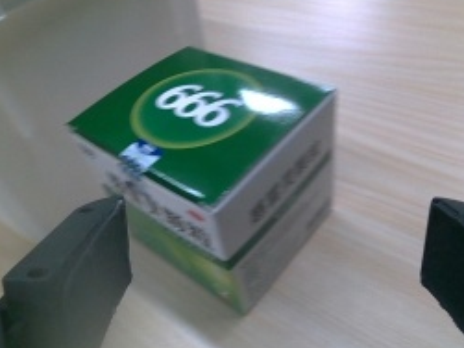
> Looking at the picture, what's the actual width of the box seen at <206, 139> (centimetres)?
11.0
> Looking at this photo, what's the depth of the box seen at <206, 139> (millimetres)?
148
